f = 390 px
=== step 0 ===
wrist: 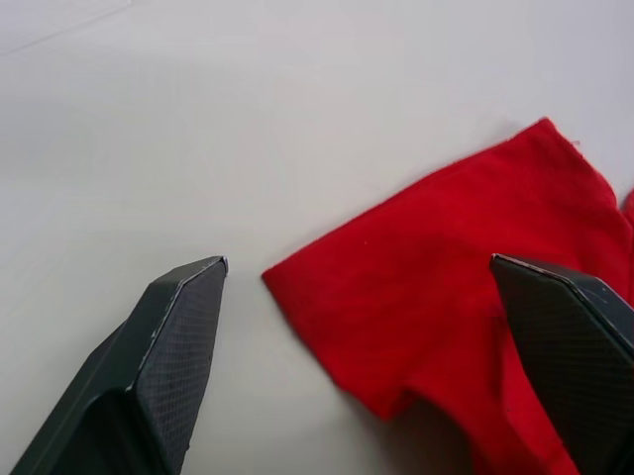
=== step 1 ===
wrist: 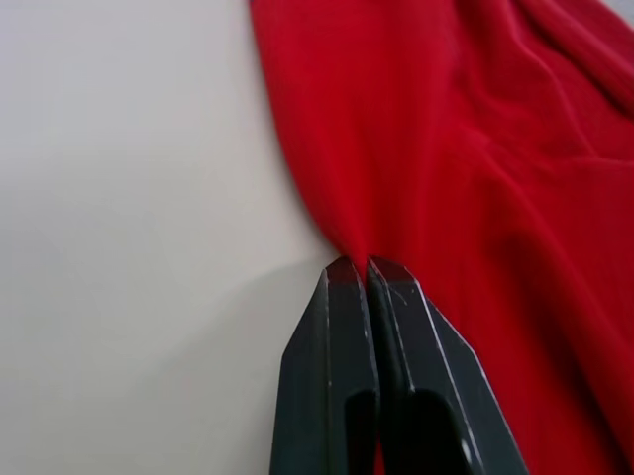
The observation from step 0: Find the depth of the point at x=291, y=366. ~3.9 inches
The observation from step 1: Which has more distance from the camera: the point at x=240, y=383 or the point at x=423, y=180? the point at x=423, y=180
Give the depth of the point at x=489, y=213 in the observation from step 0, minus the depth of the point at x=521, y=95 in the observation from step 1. -0.9 inches
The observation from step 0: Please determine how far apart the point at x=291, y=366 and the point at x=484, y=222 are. ~2.9 inches
